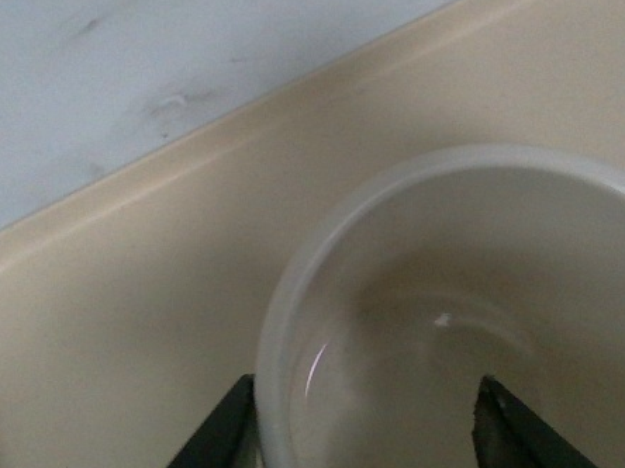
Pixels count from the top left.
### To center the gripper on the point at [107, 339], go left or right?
Left.

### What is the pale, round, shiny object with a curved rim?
It looks like a bowl.

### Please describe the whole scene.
A pale, glossy bowl sits on a smooth beige surface, with its right side cut off by the edge of the photo. Two dark gripper tips come up from the bottom, one just outside the bowl's rim and the other in front of its inside. A whitish surface with a few faint grey marks fills the upper left corner.

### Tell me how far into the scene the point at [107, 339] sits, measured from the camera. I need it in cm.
19.9 centimeters.

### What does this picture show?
A close, slightly blurry view looks down into a pale round bowl on a beige surface, with dark gripper tips at the bottom edge.

